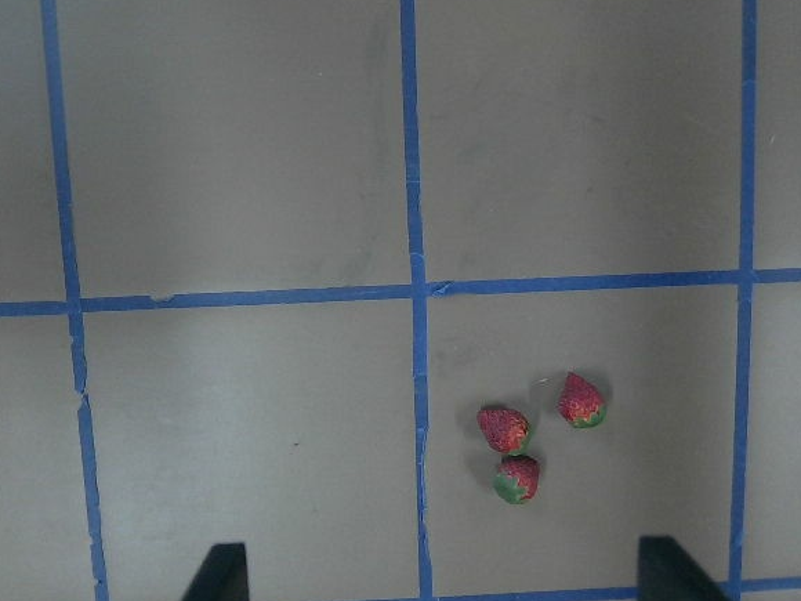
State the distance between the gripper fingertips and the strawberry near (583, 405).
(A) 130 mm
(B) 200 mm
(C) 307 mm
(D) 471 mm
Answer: C
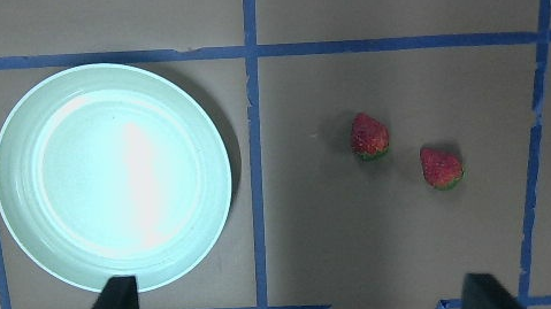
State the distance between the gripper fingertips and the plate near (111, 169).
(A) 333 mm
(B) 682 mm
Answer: A
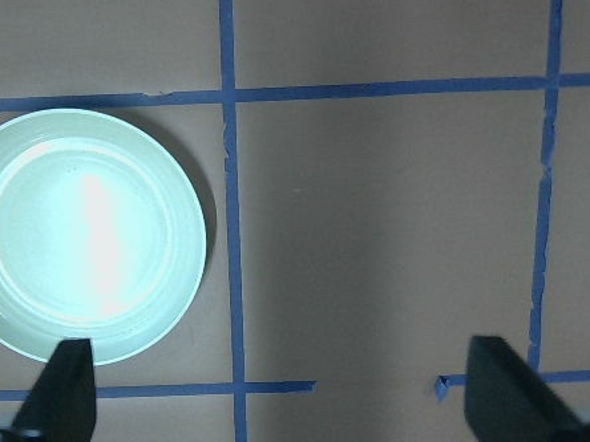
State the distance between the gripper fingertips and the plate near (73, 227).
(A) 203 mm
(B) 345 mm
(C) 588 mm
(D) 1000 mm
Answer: B
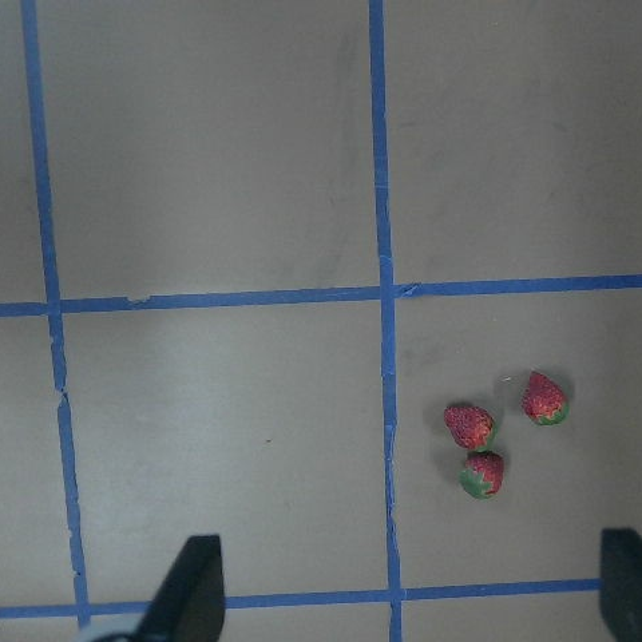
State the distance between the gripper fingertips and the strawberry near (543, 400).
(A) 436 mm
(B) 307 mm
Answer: B
